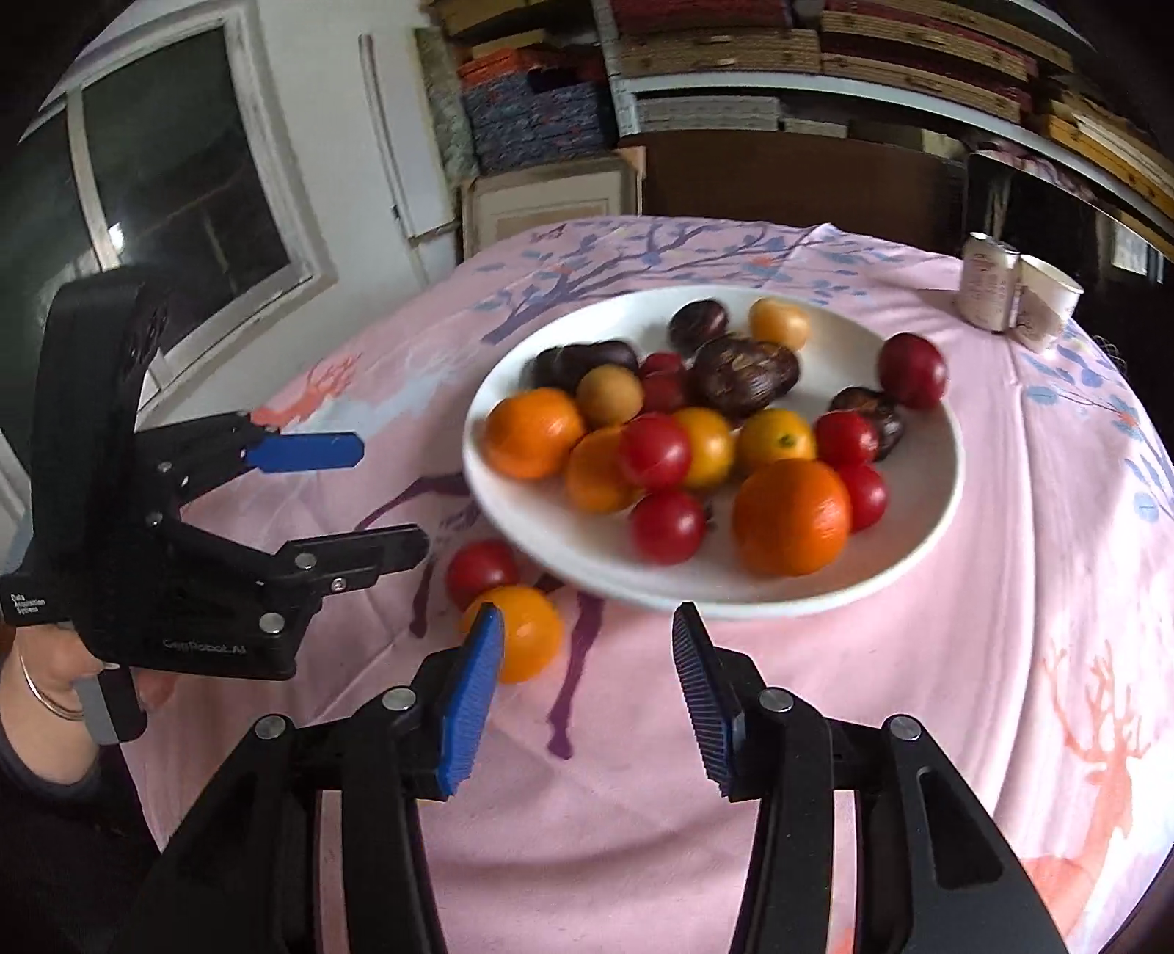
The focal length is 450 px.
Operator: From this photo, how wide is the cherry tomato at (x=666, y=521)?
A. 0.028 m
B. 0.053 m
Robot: A.
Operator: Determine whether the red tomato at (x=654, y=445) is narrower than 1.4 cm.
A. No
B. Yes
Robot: A.
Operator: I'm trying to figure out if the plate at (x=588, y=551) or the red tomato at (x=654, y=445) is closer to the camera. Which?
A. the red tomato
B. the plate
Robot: A.
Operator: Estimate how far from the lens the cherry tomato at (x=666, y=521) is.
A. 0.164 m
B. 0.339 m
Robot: A.
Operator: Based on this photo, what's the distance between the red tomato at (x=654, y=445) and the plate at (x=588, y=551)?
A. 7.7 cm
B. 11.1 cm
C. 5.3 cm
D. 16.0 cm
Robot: C.
